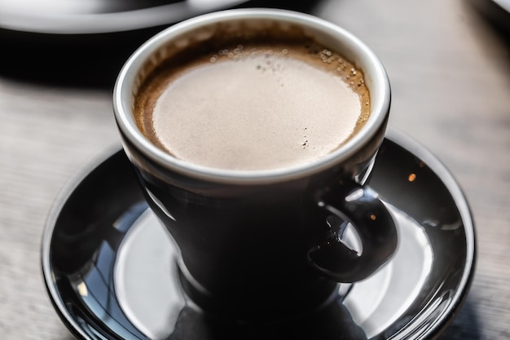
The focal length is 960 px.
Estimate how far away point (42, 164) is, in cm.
32.1
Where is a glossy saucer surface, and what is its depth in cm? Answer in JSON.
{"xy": [153, 302], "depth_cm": 26.3}
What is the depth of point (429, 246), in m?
0.273
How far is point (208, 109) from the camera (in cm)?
27.2
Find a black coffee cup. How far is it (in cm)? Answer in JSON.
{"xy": [265, 207], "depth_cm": 23.4}
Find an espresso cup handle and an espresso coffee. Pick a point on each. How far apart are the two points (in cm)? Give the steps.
Espresso cup handle: at (367, 230), depth ≈ 23.1 cm
Espresso coffee: at (253, 102), depth ≈ 27.4 cm
Offset in the image plane ≈ 4.3 cm
Depth offset = 27.4 - 23.1 = 4.3 cm
Straight-line distance = √(offset in the image plane² + depth offset²) = √(4.3² + 4.3²) = 6.1 cm
